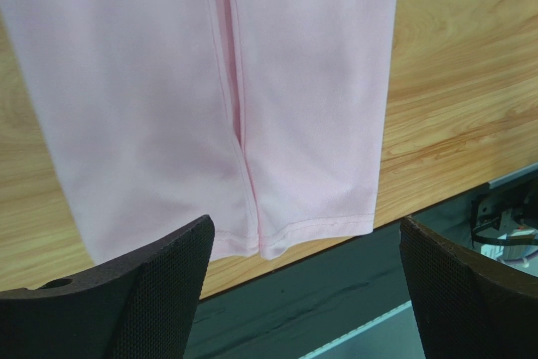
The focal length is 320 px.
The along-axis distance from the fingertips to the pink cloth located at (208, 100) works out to 9.1cm.
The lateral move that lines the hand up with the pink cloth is 6.3cm to the left.
